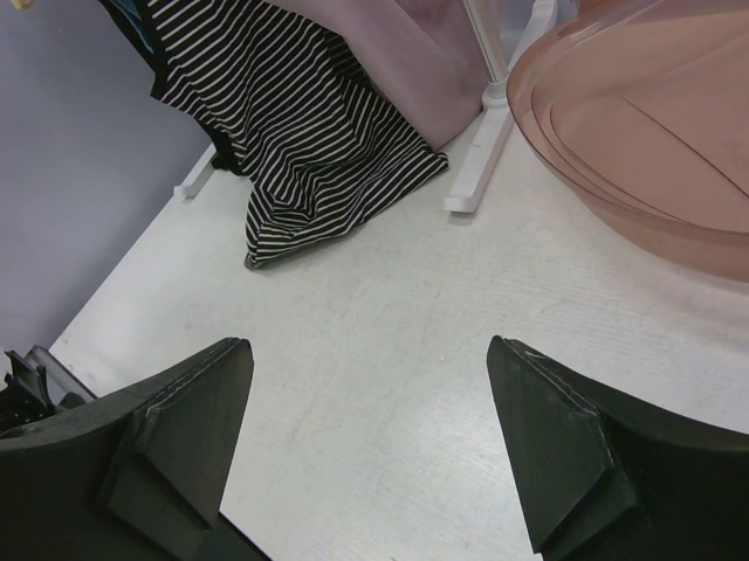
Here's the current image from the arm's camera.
Is the pink garment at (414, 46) inside 60 cm of the manipulator's finger tips? Answer: Yes
